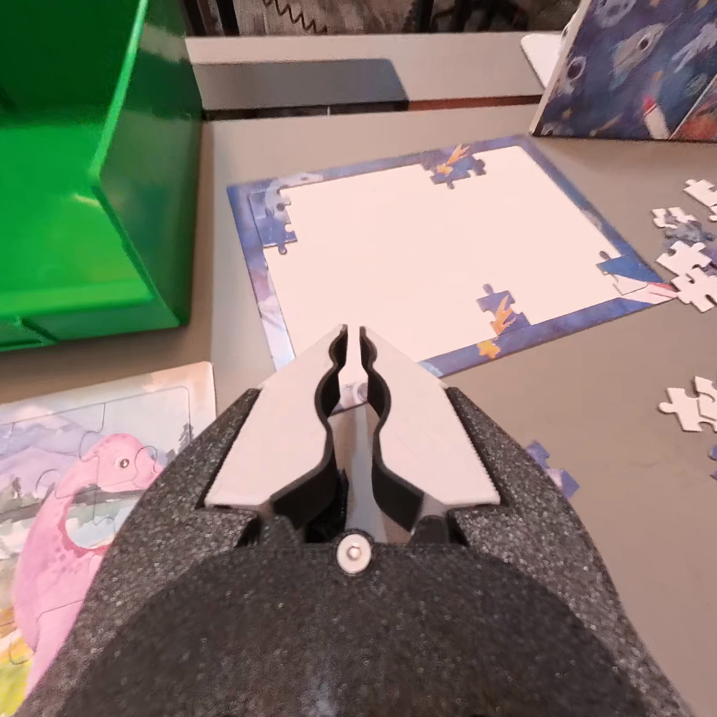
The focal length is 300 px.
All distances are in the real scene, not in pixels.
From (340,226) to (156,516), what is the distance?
0.230 meters

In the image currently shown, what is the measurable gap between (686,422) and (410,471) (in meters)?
0.222

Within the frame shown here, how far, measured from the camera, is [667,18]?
247 millimetres

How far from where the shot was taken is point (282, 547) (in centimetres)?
5.2

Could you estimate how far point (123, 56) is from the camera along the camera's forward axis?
0.880 feet

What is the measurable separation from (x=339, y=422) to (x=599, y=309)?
0.206m

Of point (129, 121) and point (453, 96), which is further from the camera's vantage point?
point (453, 96)

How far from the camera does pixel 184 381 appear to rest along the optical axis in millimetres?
181

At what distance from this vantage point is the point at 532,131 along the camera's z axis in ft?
1.012

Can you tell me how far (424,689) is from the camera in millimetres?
38

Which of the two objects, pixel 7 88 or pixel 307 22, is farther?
pixel 307 22

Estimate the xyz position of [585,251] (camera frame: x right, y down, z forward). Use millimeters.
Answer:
(185, -87, 244)

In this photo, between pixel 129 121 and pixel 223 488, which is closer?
pixel 223 488

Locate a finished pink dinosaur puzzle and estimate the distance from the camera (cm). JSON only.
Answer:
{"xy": [97, 484], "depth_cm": 15.5}

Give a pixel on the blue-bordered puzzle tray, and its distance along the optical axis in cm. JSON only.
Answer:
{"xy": [427, 248], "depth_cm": 23.7}

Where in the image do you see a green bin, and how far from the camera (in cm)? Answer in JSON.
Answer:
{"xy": [77, 174], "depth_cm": 25.2}

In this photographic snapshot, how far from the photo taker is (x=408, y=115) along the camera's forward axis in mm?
318

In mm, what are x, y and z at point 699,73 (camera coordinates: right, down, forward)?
(313, -262, 276)

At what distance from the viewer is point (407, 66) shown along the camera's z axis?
362 mm

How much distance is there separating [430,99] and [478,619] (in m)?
0.438
